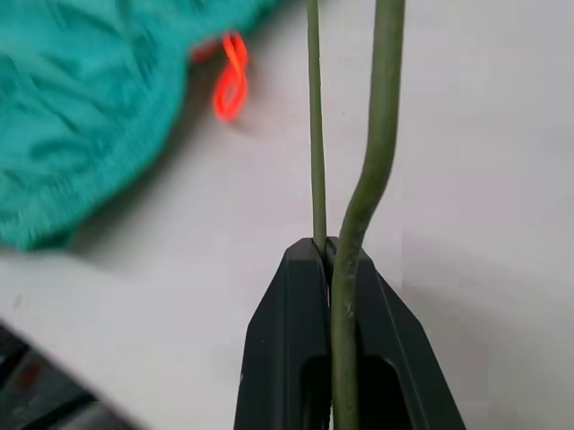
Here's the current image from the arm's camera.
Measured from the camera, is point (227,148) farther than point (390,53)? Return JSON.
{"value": true}

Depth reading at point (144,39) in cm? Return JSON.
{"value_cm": 18.1}

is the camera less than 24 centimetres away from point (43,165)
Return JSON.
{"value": true}

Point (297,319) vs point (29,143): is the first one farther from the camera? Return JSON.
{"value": false}

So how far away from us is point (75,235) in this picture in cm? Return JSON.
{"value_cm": 17.7}

